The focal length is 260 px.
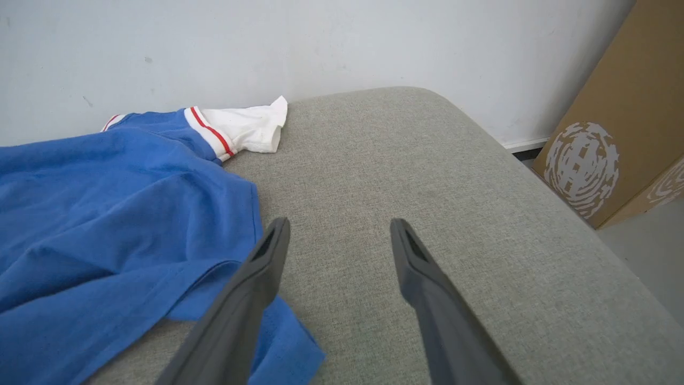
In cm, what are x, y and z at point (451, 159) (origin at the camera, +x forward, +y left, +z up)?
(27.7, -11.8, 3.3)

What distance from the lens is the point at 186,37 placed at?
1.291 feet

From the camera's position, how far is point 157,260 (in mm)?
176

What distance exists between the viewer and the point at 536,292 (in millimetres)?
181

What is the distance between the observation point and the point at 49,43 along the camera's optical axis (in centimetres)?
35.6

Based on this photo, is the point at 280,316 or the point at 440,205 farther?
the point at 440,205

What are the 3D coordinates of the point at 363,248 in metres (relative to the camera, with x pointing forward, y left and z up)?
(0.198, -0.018, -0.043)

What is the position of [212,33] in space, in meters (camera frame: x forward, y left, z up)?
(0.397, 0.191, 0.240)

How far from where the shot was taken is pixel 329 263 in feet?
0.622

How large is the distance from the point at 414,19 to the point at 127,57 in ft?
1.513

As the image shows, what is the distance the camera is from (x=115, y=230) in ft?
0.558

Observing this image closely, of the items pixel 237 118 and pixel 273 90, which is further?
pixel 273 90

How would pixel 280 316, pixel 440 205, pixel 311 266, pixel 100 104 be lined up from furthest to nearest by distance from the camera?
1. pixel 100 104
2. pixel 440 205
3. pixel 311 266
4. pixel 280 316

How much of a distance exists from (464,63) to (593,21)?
0.943 ft

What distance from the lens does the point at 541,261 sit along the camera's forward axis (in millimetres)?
198

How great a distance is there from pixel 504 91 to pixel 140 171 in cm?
68.7

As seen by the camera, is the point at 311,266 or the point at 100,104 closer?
the point at 311,266

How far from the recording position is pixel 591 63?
1.901 ft

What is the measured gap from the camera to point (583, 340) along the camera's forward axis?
0.529 feet

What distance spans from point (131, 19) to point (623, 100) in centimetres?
87.1

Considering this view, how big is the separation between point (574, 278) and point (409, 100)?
0.279 meters

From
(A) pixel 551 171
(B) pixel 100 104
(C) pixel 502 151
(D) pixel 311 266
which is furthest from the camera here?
(A) pixel 551 171

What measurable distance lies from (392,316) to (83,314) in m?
0.179
